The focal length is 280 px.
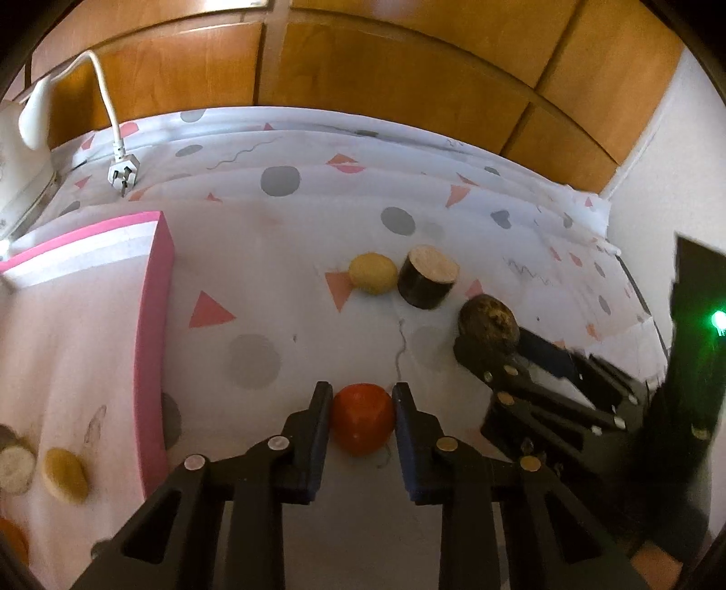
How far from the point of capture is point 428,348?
0.516 feet

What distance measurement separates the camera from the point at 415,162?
0.283 metres

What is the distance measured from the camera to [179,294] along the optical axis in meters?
0.131

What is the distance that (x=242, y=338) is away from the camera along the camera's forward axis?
129 mm

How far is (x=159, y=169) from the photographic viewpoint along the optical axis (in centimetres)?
18.8

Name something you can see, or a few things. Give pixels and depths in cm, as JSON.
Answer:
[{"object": "yellow fruit", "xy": [371, 272], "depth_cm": 15.4}, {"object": "pink tray", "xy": [157, 317], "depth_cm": 10.7}, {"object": "orange fruit", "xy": [362, 418], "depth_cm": 9.9}, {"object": "table", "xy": [272, 255], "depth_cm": 16.2}]

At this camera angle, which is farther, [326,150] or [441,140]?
[441,140]

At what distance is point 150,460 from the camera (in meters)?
0.068

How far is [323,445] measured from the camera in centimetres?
8.9

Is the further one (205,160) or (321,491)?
(205,160)

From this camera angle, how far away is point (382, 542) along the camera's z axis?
0.092m

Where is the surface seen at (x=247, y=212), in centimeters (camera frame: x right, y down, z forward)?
(-7.9, -7.3, 17.5)

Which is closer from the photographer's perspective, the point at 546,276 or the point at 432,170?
the point at 546,276

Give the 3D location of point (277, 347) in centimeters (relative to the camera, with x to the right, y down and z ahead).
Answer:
(-4.0, 1.5, 13.2)

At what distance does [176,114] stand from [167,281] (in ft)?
0.779

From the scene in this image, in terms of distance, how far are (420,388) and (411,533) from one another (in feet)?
0.249

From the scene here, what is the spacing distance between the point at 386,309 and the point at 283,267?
0.217 feet

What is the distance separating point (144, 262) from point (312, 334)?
116 millimetres
